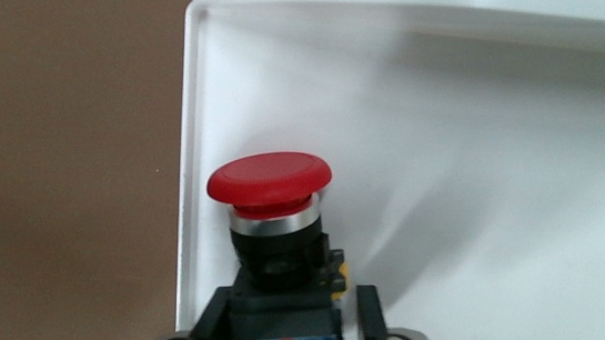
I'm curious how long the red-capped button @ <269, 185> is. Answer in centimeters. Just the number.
3.8
